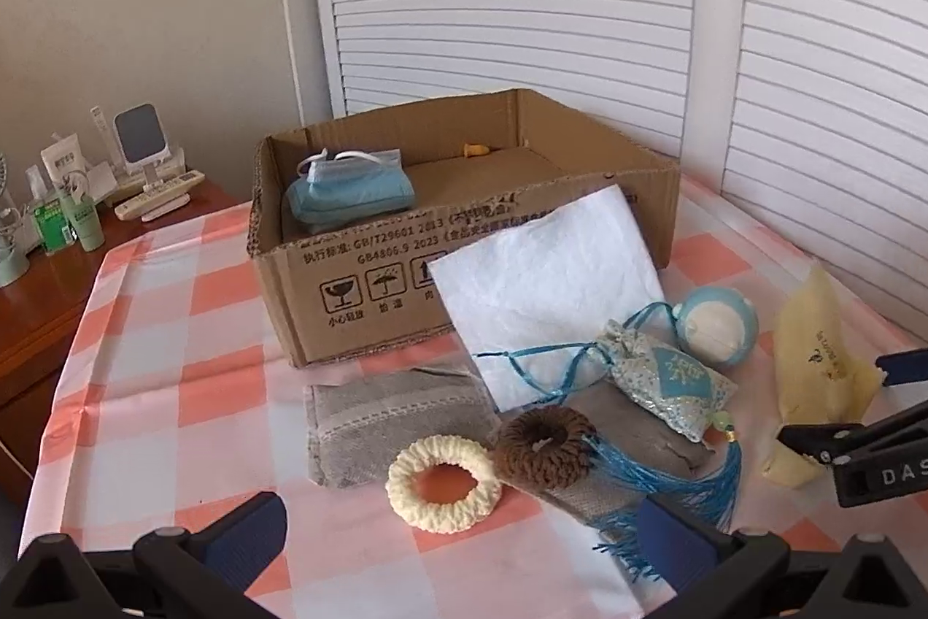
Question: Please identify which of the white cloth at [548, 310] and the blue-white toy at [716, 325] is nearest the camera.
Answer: the blue-white toy

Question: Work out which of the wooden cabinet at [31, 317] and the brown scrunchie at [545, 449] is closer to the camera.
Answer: the brown scrunchie

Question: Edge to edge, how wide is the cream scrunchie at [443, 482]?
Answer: 4.5 centimetres

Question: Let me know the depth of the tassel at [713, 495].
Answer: 20.5 centimetres

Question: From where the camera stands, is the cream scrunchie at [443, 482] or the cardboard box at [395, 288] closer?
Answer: the cream scrunchie

